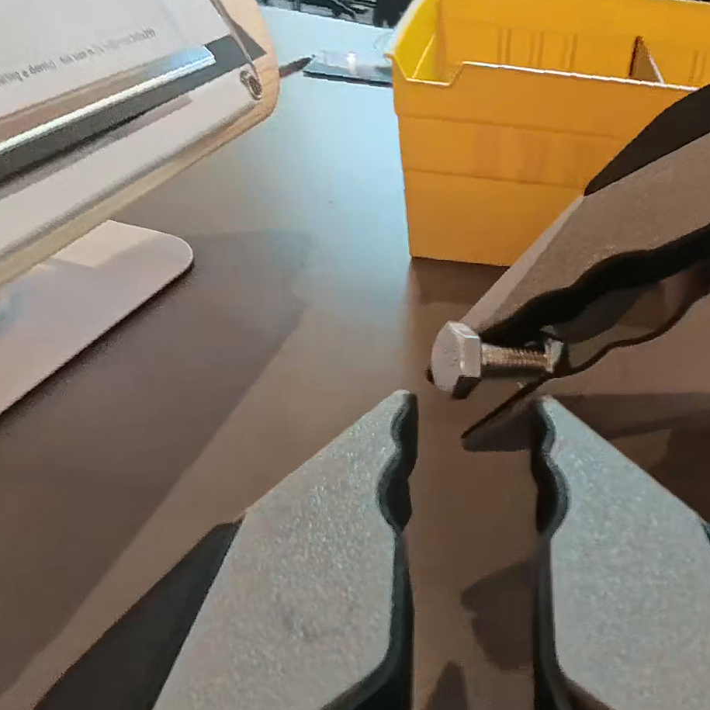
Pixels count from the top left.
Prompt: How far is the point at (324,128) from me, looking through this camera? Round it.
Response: 53 centimetres from the camera.

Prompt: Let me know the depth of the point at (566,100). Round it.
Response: Maybe 29 centimetres.

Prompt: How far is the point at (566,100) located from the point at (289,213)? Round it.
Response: I get 19 centimetres.

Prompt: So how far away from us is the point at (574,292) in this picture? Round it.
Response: It's 16 centimetres away.

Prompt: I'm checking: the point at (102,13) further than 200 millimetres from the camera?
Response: yes

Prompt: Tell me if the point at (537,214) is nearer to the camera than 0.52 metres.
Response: yes

